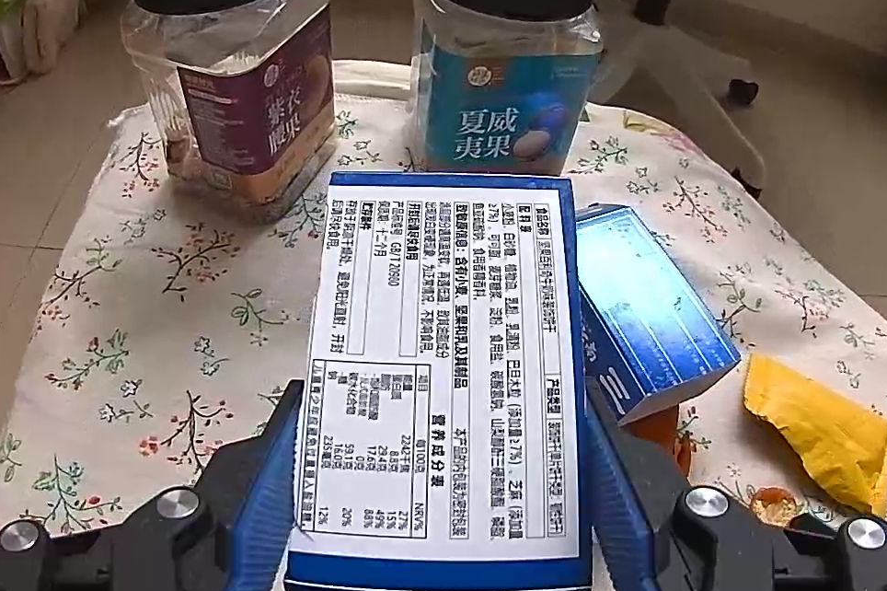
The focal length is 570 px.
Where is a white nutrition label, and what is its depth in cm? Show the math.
Pixel: (436, 440)
Edges: (309, 369), (573, 375)
Apparent span = √((573 - 309)² + (375 - 369)²) = 264 px
Physical span ≈ 5.1 cm
Distance from the camera = focal length · physical span / apparent span = 570 · 5.1 / 264 = 11.0 cm
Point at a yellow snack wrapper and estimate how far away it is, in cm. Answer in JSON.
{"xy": [846, 444], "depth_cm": 25.4}
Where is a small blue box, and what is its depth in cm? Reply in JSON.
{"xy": [656, 349], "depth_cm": 24.9}
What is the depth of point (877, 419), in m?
0.274
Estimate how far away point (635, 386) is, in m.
0.242
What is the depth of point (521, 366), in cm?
10.7
